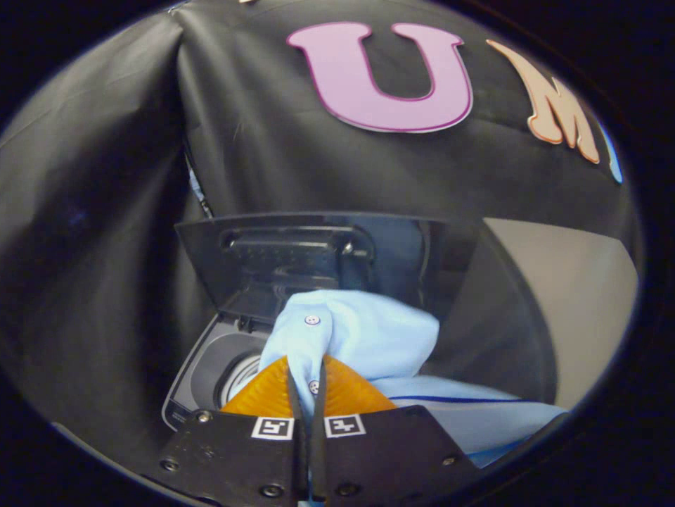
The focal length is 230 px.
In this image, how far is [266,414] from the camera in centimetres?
6.8

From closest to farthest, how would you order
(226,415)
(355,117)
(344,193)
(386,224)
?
(226,415) < (386,224) < (355,117) < (344,193)

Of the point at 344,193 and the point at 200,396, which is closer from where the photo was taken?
the point at 200,396

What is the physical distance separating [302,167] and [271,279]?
252 millimetres

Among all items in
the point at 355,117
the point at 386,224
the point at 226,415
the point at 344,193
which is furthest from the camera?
the point at 344,193

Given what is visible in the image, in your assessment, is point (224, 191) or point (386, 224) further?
point (224, 191)

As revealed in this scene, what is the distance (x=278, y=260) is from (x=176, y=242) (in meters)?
0.286

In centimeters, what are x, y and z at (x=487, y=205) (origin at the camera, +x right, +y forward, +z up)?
(28.9, 36.3, 10.6)

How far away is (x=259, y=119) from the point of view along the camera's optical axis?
32.7 cm

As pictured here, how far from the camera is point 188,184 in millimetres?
385

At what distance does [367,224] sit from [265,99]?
12.90 inches

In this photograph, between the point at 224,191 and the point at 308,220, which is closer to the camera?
the point at 308,220

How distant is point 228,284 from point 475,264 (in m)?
0.316

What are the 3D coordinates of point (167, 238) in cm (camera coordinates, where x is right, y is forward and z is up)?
(-32.5, 35.8, 3.8)

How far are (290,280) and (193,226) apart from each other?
151mm

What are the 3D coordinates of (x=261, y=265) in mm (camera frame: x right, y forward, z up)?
(-90, 264, -17)

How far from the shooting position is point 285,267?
0.848ft

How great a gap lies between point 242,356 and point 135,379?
0.238 meters

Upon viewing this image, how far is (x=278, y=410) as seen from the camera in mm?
73

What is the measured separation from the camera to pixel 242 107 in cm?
30.5

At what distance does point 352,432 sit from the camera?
0.054m

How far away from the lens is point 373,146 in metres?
0.355

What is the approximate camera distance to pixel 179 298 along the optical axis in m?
0.384
